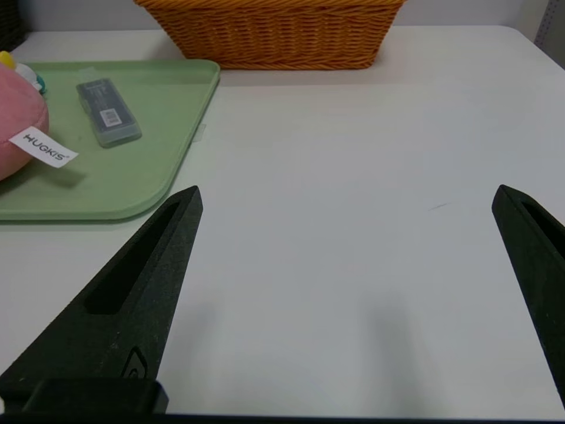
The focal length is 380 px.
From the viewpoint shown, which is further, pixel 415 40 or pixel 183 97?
pixel 415 40

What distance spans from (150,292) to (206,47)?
41.2cm

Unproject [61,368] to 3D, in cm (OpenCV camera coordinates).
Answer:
(-3.5, 2.5, 6.4)

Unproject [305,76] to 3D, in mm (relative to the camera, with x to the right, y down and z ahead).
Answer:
(26, -151, 427)

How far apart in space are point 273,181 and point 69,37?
45.7 centimetres

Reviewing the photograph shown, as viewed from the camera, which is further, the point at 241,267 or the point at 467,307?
the point at 241,267

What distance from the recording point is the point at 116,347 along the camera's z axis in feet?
0.227

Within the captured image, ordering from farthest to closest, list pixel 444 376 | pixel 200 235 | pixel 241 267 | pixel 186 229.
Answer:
1. pixel 200 235
2. pixel 241 267
3. pixel 444 376
4. pixel 186 229

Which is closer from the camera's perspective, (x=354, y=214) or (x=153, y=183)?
(x=354, y=214)

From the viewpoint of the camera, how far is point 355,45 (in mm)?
416

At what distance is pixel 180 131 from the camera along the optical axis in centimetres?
35.1

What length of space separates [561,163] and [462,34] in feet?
1.010

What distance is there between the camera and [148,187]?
0.971 ft

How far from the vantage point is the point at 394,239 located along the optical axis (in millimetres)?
242

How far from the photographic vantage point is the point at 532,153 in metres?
0.298

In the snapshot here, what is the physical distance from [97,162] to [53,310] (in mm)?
142

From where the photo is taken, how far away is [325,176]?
0.963 ft

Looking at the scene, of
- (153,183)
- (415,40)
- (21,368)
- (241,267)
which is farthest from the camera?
(415,40)

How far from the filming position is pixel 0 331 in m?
0.216

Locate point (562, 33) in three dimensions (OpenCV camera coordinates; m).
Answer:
(0.447, -0.285, 0.572)

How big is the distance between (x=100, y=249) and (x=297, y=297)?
132 mm

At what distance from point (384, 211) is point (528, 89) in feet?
0.844

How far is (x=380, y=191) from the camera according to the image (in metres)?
0.276
